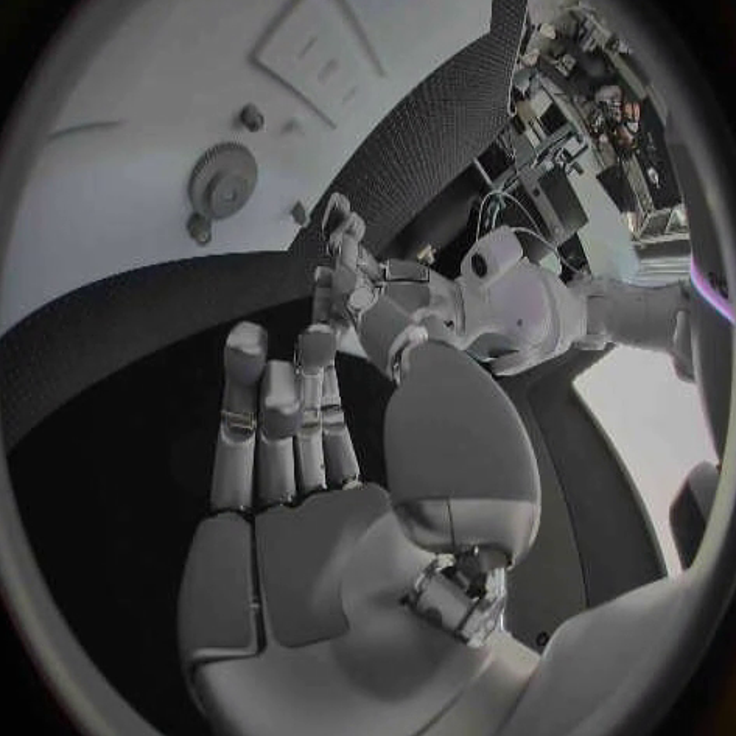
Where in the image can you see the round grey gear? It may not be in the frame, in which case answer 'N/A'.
(224, 179)
